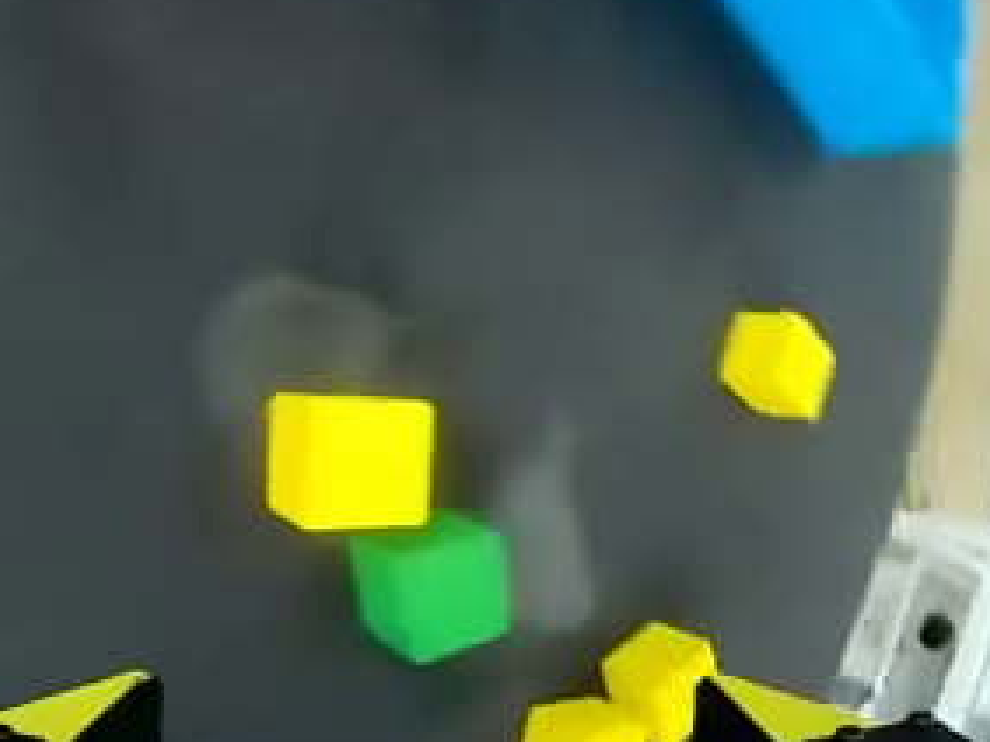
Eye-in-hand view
Q: is the yellow cube at <351, 460> too wide for a gripper opening of 80 mm? Return a boolean.
A: False
Q: The yellow cube at <351, 460> stays where it is. Does the green cube at <428, 586> need to move up or down in the image to get there?
A: Up
